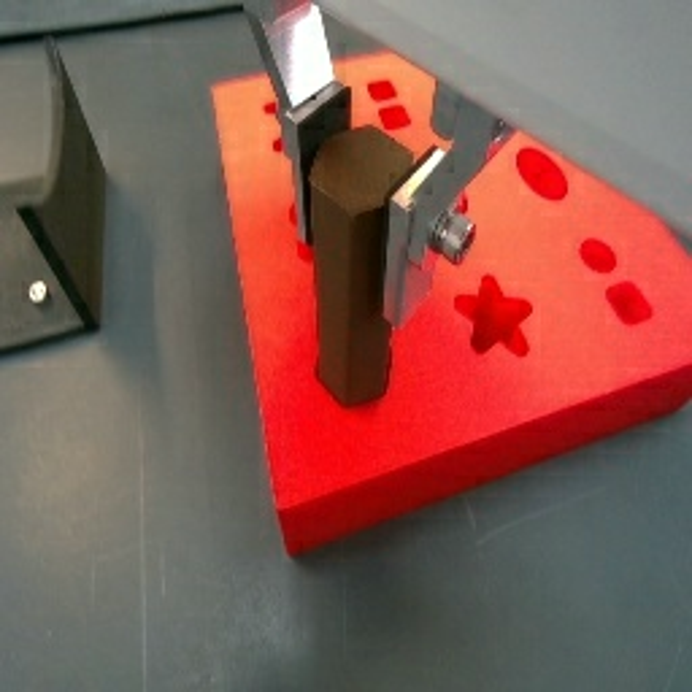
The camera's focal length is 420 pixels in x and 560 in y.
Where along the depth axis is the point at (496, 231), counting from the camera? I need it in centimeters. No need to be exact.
Along the camera's viewing axis, the point at (496, 231) is 23 cm out.
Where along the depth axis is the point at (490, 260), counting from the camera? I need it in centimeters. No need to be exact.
Along the camera's viewing axis, the point at (490, 260) is 22 cm out.
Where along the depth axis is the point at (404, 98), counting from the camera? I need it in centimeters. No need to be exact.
Along the camera's viewing axis, the point at (404, 98) is 28 cm out.
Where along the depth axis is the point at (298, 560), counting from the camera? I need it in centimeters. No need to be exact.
Along the camera's viewing axis, the point at (298, 560) is 20 cm out.
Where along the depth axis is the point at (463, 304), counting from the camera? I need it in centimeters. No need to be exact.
Along the camera's viewing axis, the point at (463, 304) is 21 cm out.
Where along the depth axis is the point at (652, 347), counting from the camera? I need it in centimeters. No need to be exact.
Along the camera's viewing axis, the point at (652, 347) is 19 cm out.
